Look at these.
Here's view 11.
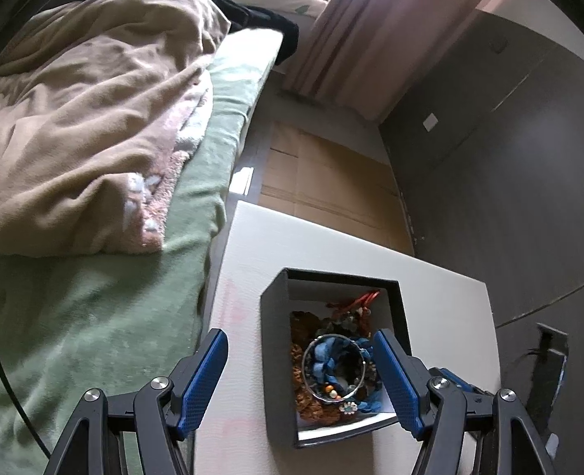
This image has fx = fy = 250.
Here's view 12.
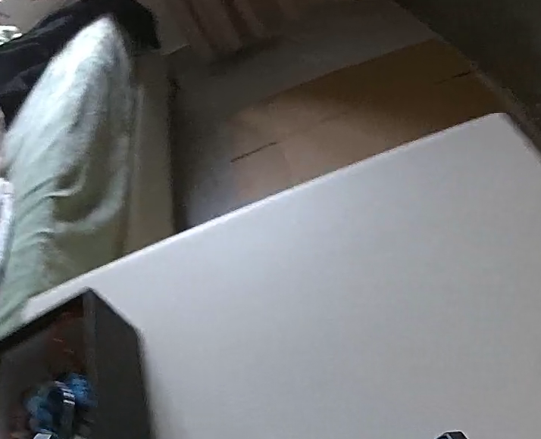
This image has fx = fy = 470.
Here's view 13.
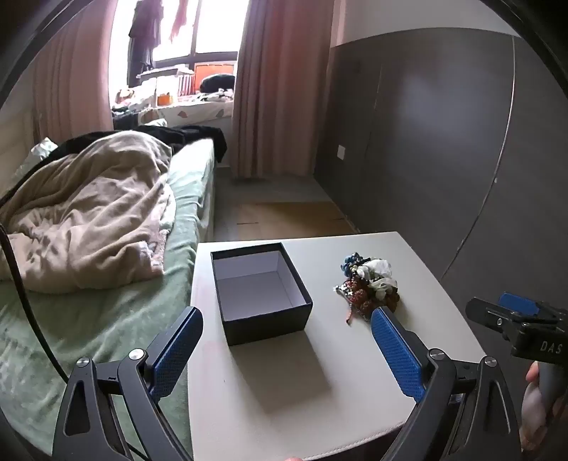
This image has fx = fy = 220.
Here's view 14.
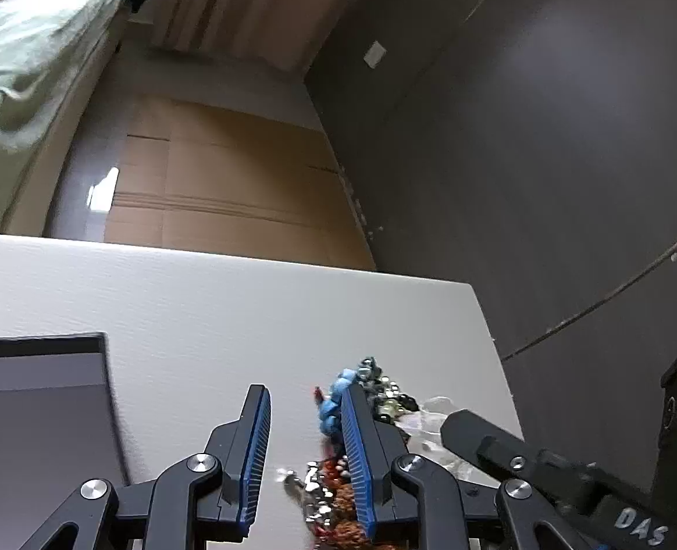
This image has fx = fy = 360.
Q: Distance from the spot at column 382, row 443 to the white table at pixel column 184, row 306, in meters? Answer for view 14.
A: 0.134 m.
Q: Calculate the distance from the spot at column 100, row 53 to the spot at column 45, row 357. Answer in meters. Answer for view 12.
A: 0.823 m.
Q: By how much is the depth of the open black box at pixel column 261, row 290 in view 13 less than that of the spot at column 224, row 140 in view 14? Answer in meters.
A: 0.642 m.
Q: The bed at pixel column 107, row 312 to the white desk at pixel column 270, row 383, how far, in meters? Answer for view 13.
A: 0.259 m.
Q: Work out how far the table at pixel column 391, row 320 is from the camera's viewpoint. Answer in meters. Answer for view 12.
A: 0.245 m.
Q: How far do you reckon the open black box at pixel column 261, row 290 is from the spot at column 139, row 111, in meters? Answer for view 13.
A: 1.769 m.
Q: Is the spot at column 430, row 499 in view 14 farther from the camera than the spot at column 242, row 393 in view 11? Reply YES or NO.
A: NO.
